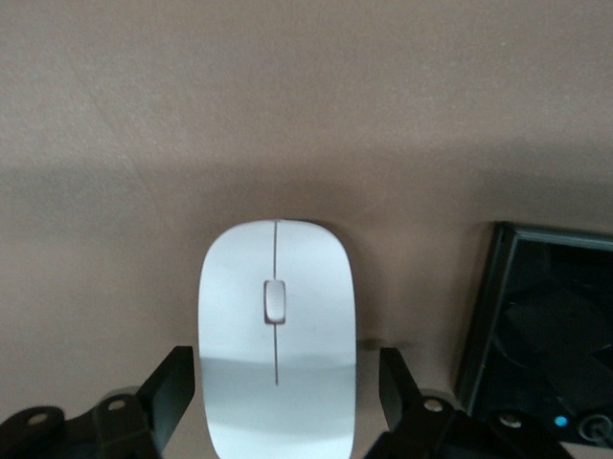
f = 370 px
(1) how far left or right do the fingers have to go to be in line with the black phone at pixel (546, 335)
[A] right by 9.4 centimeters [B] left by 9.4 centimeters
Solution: [A]
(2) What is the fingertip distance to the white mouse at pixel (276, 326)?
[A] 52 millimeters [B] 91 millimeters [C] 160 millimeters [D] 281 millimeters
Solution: [A]
